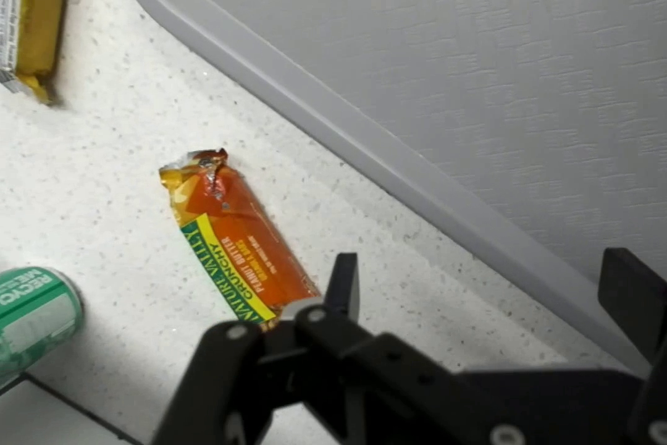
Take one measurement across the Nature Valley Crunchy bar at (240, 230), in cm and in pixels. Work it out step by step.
True size ≈ 4.3 cm
Edges: (199, 259), (265, 214)
Size in the image = √((265 − 199)² + (259 − 214)²) = 80 px
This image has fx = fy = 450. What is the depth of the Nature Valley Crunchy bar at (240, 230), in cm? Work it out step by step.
Depth = focal length × true size ÷ size in the image = 450 × 4.3 ÷ 80 = 24.2 cm
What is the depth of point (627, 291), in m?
0.141
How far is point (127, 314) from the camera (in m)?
0.294
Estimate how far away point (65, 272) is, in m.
0.292
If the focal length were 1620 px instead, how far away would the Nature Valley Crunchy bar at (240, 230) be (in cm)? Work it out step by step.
Depth = focal length × true size ÷ size in the image = 1620 × 4.3 ÷ 80 = 87.1 cm
